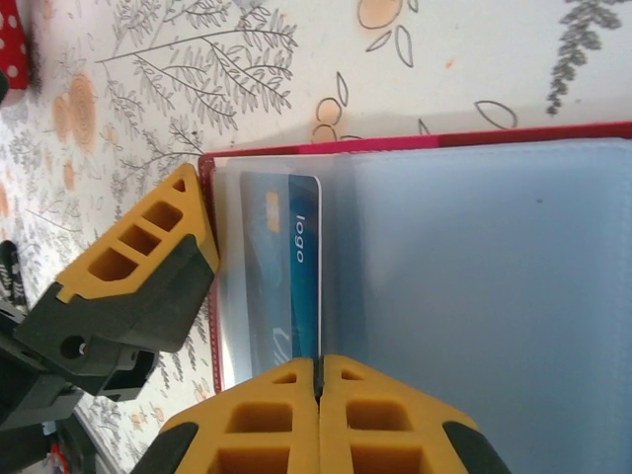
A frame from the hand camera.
[request] From the camera, how far is the surface at (567,200)?
[reply] 0.071 m
[request] Could you estimate how far the surface at (615,270) is from the camera?
[reply] 0.067 m
[request] What's the depth of the surface at (463,276) in this frame?
[reply] 0.086 m
[request] How much distance separates the camera from the surface at (394,172)?
[reply] 0.097 m
[request] I want to know how far the surface at (597,385) is from the surface at (394,172).
[reply] 0.060 m
[request] From where this photo was taken, how far away is the surface at (306,297)?
[reply] 0.103 m
[request] How long would a straight line from the surface at (420,147) to the surface at (567,200) be?
[reply] 0.035 m
